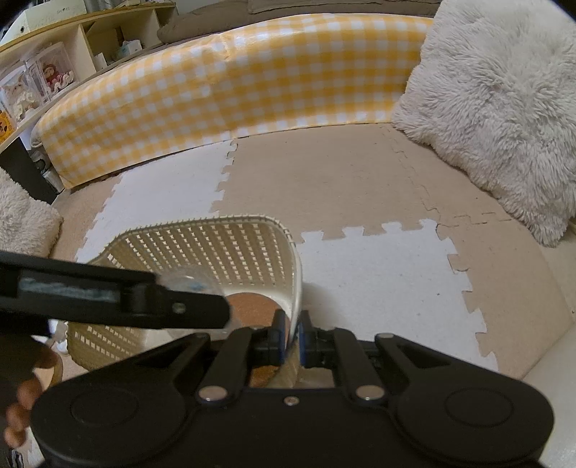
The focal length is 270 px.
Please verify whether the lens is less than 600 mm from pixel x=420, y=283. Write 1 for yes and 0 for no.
1
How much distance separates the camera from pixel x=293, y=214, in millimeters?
338 mm or so.
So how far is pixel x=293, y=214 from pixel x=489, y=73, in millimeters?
~331 mm
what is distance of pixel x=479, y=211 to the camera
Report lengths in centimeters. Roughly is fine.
That's 29 cm.
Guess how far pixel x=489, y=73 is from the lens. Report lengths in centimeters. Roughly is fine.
Roughly 21 cm from the viewpoint.
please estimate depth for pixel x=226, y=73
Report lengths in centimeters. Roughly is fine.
38 cm or so.
